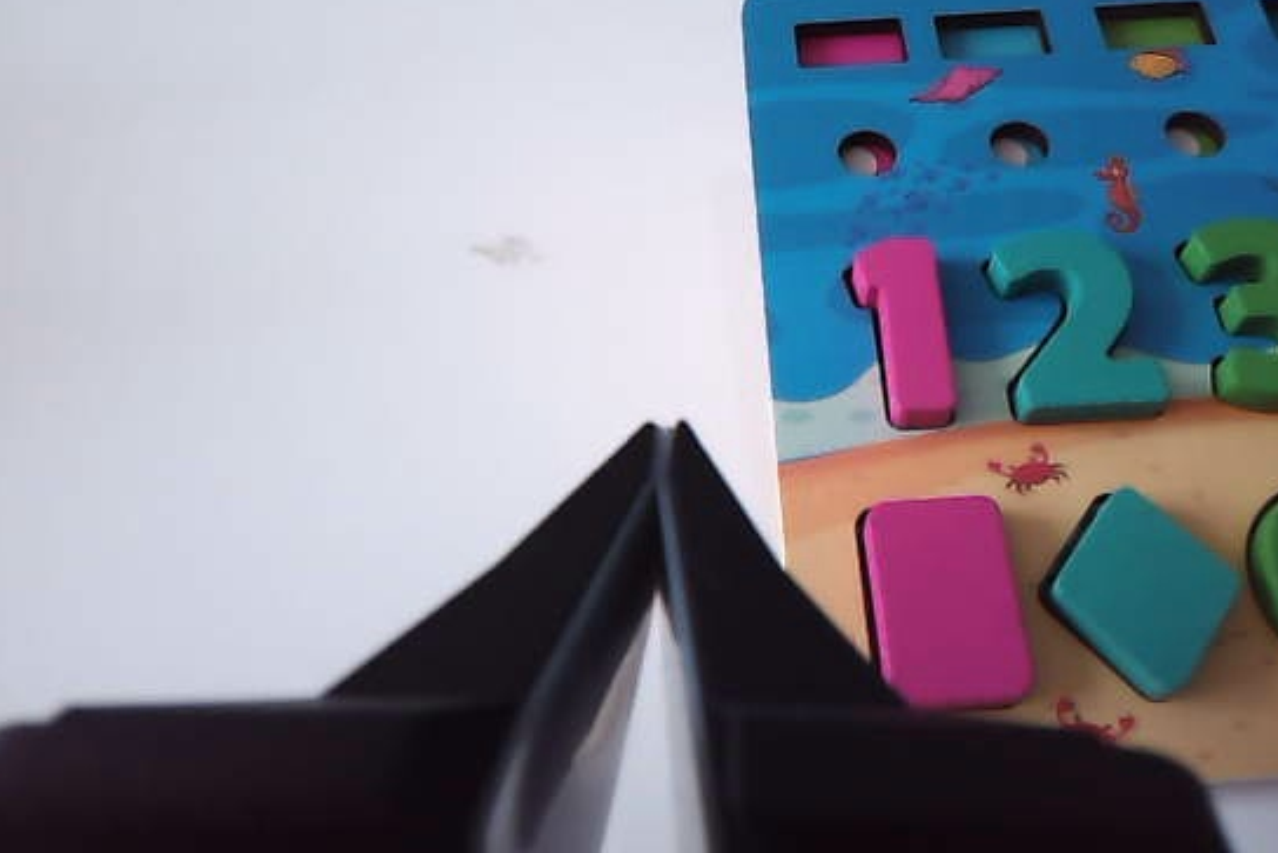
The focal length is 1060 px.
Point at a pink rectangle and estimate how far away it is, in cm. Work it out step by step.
Location: (945, 600)
Edge pixels: (873, 613), (1018, 594)
Apparent size = √((1018 − 873)² + (613 − 594)²) = 146 px
True size ≈ 2.3 cm
Distance from the camera = focal length × true size / apparent size = 1060 × 2.3 / 146 = 16.7 cm
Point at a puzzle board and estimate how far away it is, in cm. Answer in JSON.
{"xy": [1121, 111], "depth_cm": 22.9}
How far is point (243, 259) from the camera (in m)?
0.29
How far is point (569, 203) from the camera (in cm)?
30.0
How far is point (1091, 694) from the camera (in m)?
0.17
